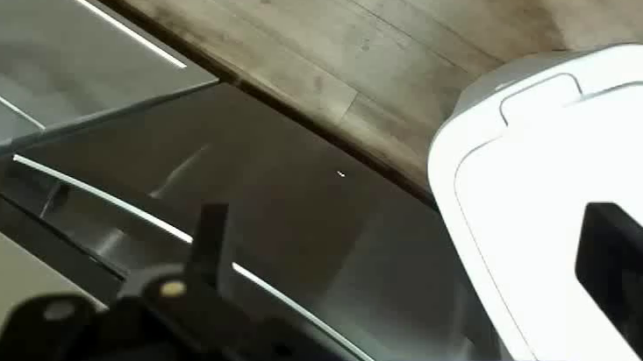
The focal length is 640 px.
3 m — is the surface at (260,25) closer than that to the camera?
yes
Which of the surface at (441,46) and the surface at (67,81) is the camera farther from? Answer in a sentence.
Of the surface at (441,46) and the surface at (67,81), the one farther from the camera is the surface at (441,46).
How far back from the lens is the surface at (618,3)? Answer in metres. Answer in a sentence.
From the lens, the surface at (618,3) is about 1.21 m away.
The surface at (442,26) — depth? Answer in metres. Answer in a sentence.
Along the camera's viewing axis, the surface at (442,26) is 1.29 m out.
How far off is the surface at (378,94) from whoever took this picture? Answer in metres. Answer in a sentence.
The camera sees the surface at (378,94) at a depth of 1.36 m.
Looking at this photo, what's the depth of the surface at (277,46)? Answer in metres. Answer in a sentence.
The scene depth at the surface at (277,46) is 1.37 m.
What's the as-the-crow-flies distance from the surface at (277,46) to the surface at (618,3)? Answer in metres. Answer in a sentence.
Measured point to point, the surface at (277,46) and the surface at (618,3) are 0.66 m apart.
